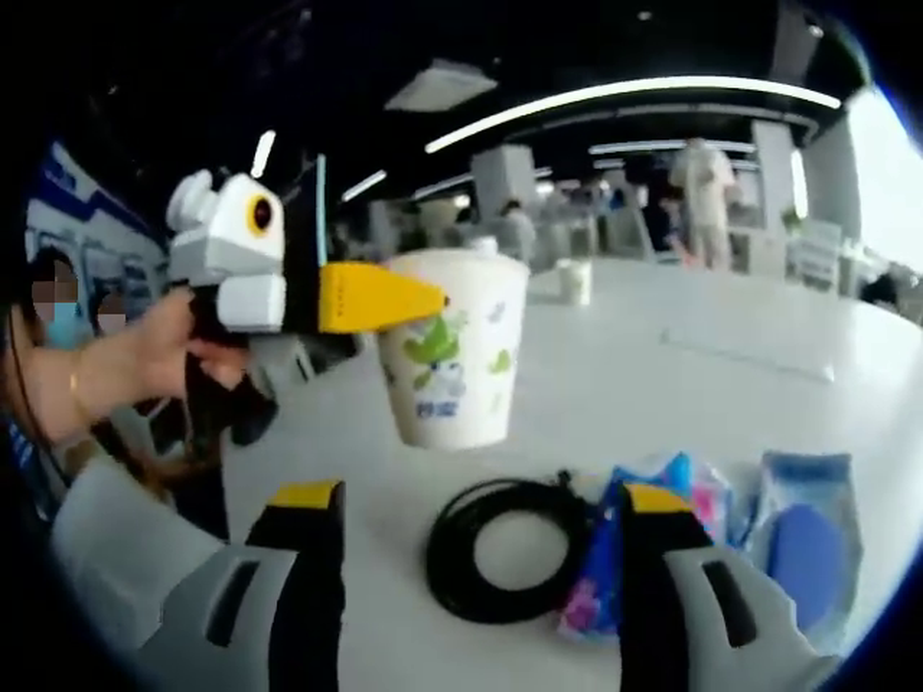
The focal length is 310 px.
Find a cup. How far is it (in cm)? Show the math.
Pixel: (450, 361)
Edges: (437, 448), (460, 246)
Size in pixels = √((460 - 437)² + (448 - 246)²) = 203 px
Actual size ≈ 8.5 cm
Distance = focal length × actual size / size in pixels = 310 × 8.5 / 203 = 13.0 cm
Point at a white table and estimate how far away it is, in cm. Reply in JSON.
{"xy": [723, 410], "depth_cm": 23.9}
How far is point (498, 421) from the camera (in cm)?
13.2
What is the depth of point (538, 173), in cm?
428.4
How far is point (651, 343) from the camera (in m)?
0.396
